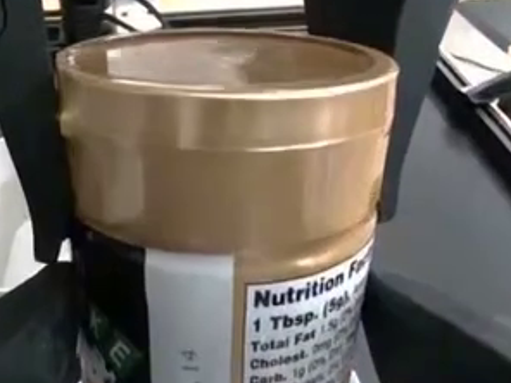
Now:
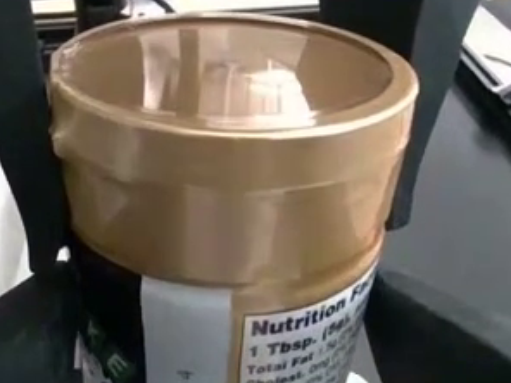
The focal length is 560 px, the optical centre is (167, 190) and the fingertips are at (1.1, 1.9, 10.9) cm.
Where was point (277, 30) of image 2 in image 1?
[269, 38]
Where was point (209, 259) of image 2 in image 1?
[211, 227]
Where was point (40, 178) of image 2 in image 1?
[46, 163]
